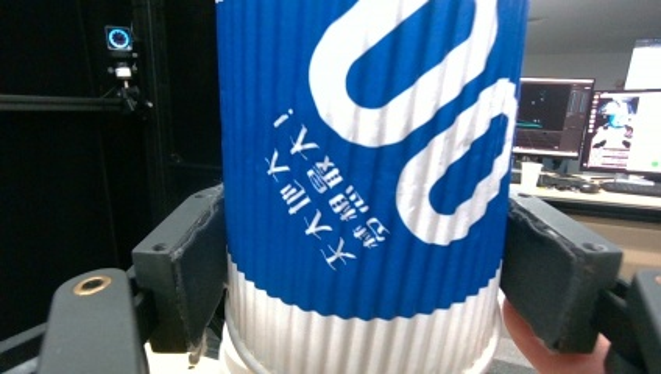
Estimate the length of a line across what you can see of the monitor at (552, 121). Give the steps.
Real size ~ 34.6 cm
Opposite edges: (549, 156), (557, 79)
Apparent size = sqrt((557 - 549)**2 + (156 - 79)**2) = 77 px
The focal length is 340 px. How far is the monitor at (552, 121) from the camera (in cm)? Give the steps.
Depth = focal length * real size / apparent size = 340 * 34.6 / 77 = 152.8 cm
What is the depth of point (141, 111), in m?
1.190
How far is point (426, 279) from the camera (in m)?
0.063
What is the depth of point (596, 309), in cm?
6.7
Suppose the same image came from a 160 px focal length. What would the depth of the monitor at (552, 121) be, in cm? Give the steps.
Depth = focal length * real size / apparent size = 160 * 34.6 / 77 = 71.9 cm
